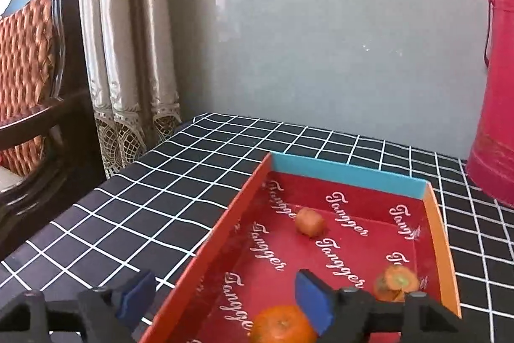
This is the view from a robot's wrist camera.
the small brownish round fruit at <310, 223> breadth: 3 centimeters
distance from the small brownish round fruit at <310, 223> to the orange fruit at <282, 333>: 13 centimeters
